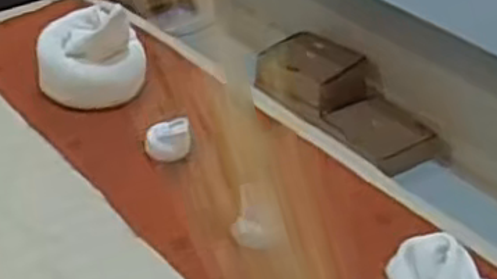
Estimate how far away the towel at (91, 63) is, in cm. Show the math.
Endpoints: (36, 57), (146, 57)
True size ≈ 19.2 cm
Apparent size = 146 − 36 = 110 px
Focal length ≈ 870 px
Depth = focal length × true size / apparent size = 870 × 19.2 / 110 = 151.9 cm
